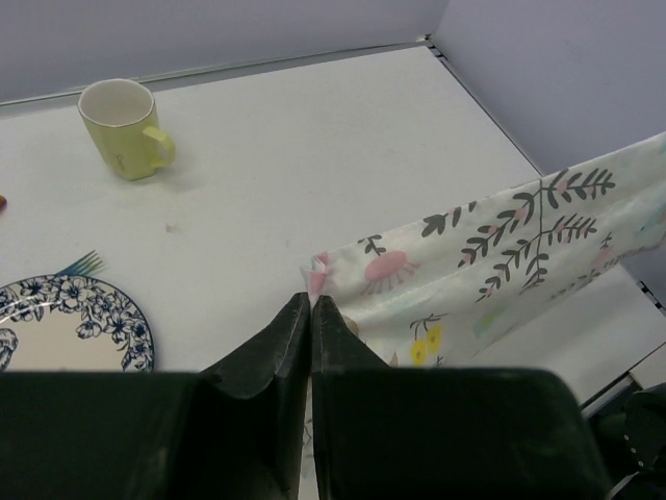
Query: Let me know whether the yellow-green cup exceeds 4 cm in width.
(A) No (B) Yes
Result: B
